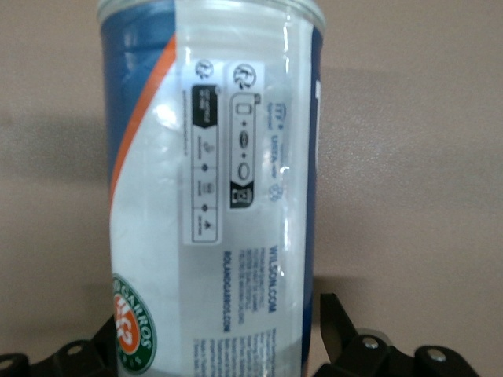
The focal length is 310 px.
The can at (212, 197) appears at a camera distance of 8.0 centimetres.
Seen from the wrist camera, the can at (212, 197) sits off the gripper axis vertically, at 6.7 centimetres up.
